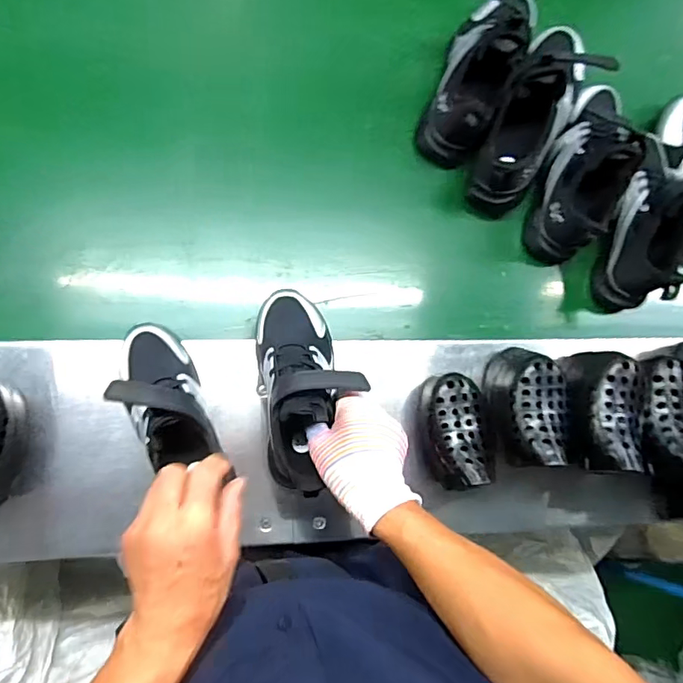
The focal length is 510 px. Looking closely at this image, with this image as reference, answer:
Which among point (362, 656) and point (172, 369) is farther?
point (172, 369)

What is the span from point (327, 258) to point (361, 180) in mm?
105

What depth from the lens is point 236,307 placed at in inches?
23.59

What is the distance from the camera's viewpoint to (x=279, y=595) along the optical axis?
0.36m

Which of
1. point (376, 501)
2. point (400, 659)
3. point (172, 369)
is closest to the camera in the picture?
point (400, 659)

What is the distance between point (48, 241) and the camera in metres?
0.57

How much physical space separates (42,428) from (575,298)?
0.69m

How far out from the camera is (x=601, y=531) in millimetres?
1036

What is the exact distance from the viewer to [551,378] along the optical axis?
56.1 centimetres

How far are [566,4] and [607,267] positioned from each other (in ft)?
1.15

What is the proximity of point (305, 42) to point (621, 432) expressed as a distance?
0.57 m

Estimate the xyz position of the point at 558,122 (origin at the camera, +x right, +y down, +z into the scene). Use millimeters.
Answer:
(246, -249, 651)

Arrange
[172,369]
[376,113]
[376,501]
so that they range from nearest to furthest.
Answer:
[376,501] < [172,369] < [376,113]

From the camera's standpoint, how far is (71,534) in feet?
1.65

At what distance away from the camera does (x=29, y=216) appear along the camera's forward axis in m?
0.57

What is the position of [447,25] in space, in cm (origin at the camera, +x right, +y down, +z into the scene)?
(12.7, -39.0, 70.4)

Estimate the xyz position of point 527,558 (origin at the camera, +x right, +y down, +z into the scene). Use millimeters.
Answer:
(354, 426, 976)

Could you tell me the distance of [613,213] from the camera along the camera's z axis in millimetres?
686

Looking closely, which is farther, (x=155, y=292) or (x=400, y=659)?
(x=155, y=292)

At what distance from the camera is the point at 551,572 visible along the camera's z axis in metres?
1.00

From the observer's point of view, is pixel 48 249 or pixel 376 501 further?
pixel 48 249

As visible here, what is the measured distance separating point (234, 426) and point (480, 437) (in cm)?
27.5

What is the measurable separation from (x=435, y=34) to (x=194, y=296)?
0.45m
